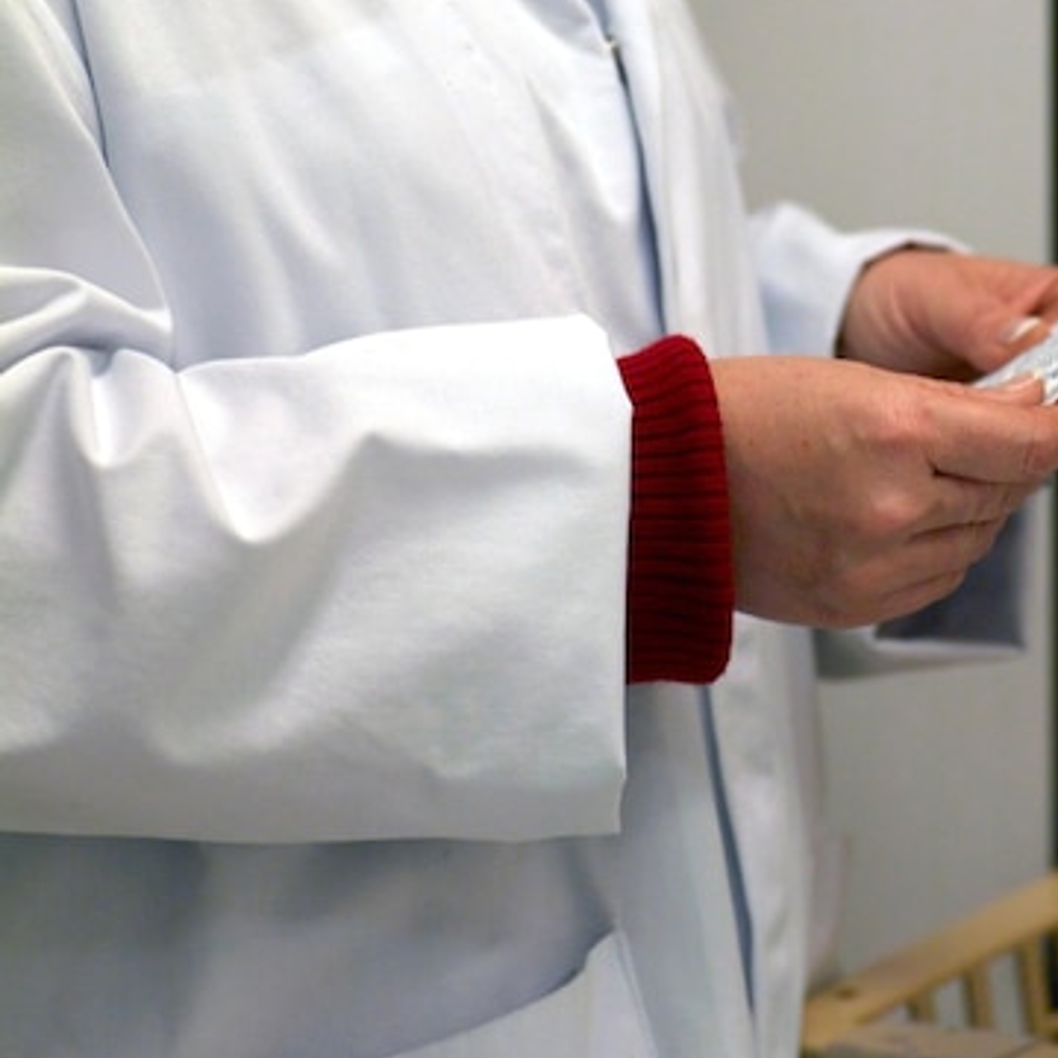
The scene depth at the red knit cuff at (x=677, y=518) is 1.29 meters.
The real-world distance between the surface at (x=853, y=465) and the red knit cuff at (x=677, y=518) is approximately 0.05 meters.
The scene depth at the surface at (x=27, y=304) is 1.24 meters.
Looking through the camera, the surface at (x=145, y=486) is about 1.23 meters away.
